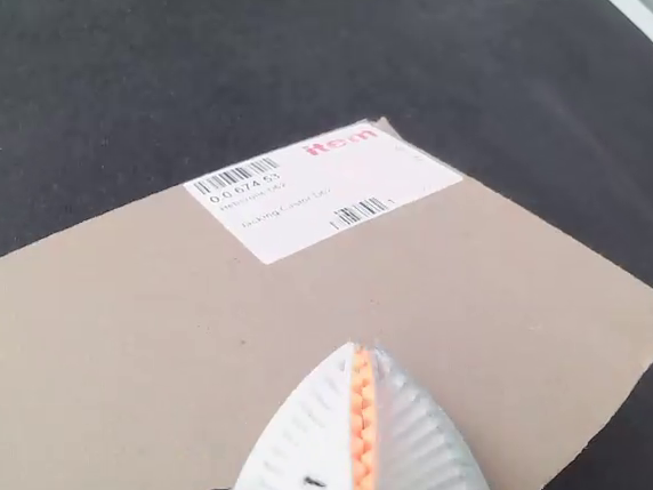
What distance is the point at x=50, y=157 from the camera at (cm)? That's 27.1 centimetres.
I'd like the distance from the camera to the point at x=500, y=75. Answer in cm. Roughly 41.0 centimetres from the viewpoint.
How far away does the point at x=582, y=110 sit from the point where this was shot (cm)? Roughly 42.1 centimetres from the viewpoint.
